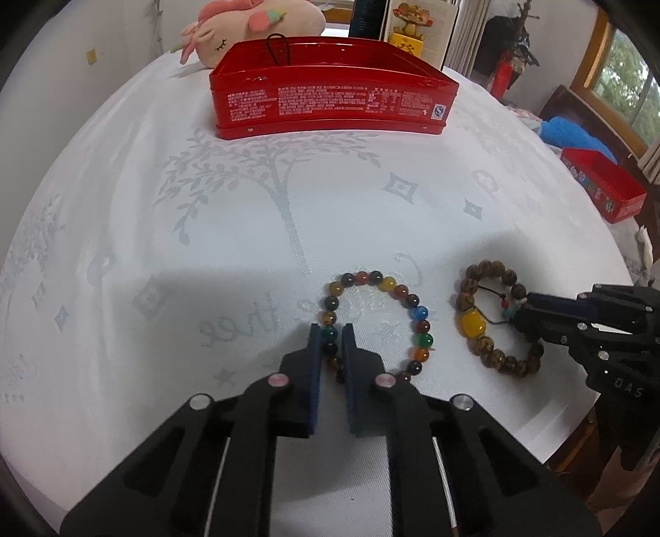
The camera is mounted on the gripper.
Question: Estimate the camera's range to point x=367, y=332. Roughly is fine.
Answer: Somewhere near 126 millimetres.

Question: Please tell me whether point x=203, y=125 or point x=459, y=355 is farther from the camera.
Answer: Point x=203, y=125, it's more distant.

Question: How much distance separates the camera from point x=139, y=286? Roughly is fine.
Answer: I'd estimate 126 millimetres.

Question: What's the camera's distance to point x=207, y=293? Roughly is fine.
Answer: Depth: 129 millimetres.

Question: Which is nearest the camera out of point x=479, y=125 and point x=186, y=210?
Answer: Should be point x=186, y=210.

